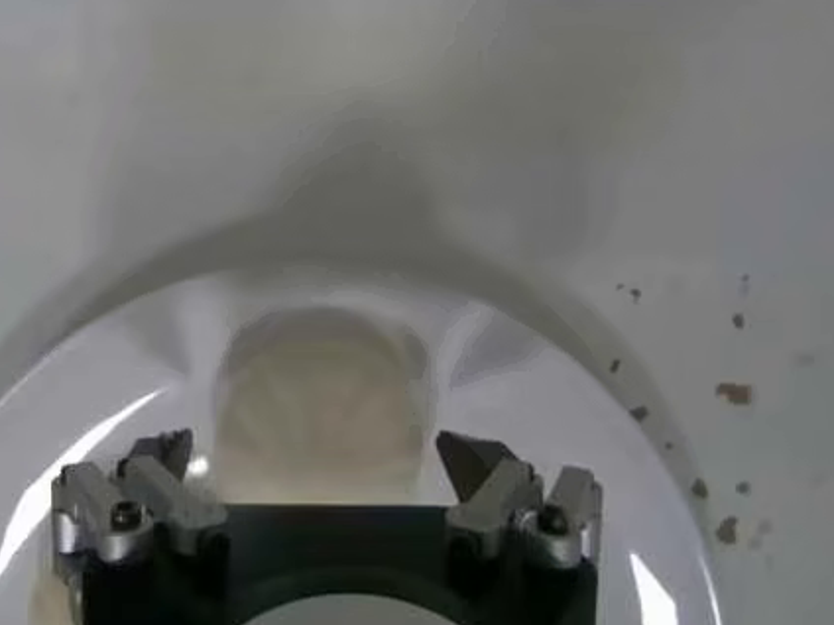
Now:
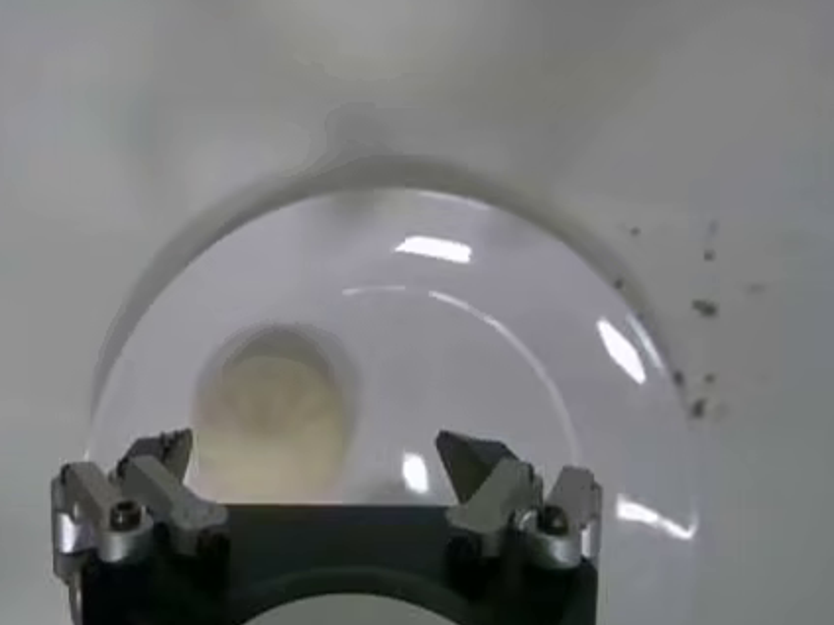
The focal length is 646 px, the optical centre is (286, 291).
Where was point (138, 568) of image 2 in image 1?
on the gripper
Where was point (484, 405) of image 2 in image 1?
hidden
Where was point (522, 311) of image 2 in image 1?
[481, 417]
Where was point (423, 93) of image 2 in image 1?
[339, 119]
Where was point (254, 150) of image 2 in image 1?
[113, 212]
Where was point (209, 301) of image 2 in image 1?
[51, 430]
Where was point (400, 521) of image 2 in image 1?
on the gripper
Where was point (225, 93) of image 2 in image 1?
[69, 136]
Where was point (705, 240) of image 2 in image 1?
[731, 300]
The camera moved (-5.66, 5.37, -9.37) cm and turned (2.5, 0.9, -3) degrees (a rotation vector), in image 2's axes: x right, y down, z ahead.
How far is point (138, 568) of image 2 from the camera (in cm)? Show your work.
Same point in image 1: it moves with the camera, so can't triangulate
Depth by eye ≈ 14.3 cm
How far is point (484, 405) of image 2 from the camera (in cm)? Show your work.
Same point in image 1: hidden, so can't triangulate
Depth by eye ≈ 34.9 cm
